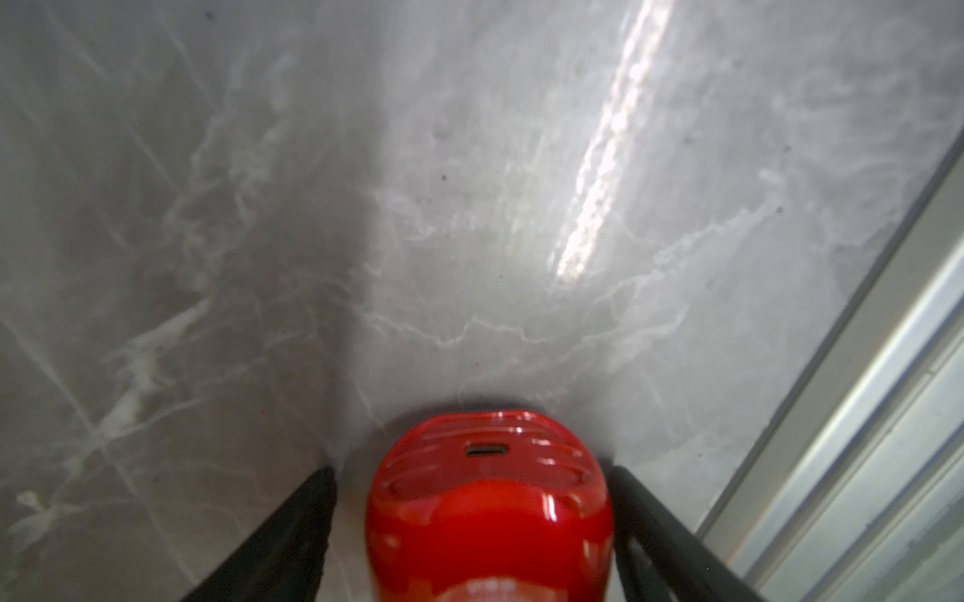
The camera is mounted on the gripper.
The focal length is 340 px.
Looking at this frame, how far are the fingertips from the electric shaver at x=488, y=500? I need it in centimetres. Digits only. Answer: 3.4
